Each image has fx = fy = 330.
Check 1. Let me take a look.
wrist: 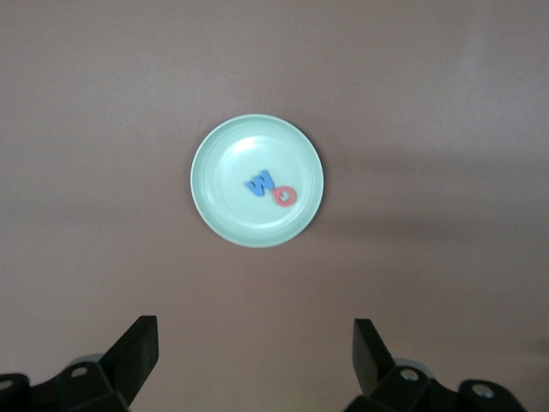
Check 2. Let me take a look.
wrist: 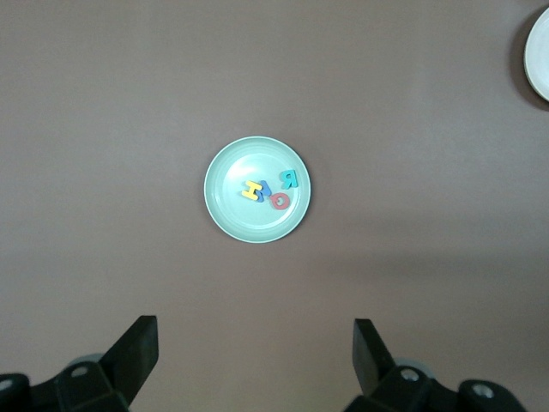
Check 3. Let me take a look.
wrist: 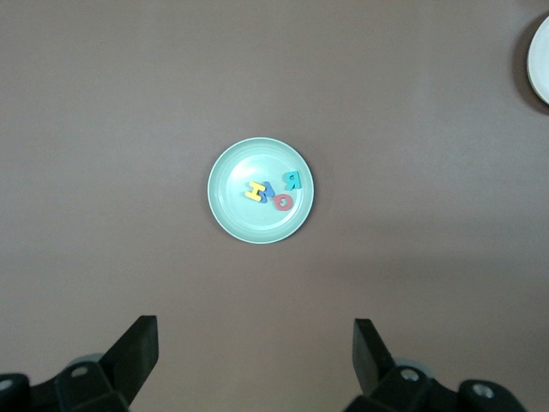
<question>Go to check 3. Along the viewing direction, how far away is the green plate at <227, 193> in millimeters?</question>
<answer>Roughly 643 mm</answer>
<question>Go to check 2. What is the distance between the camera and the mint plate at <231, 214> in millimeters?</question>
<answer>Roughly 645 mm</answer>
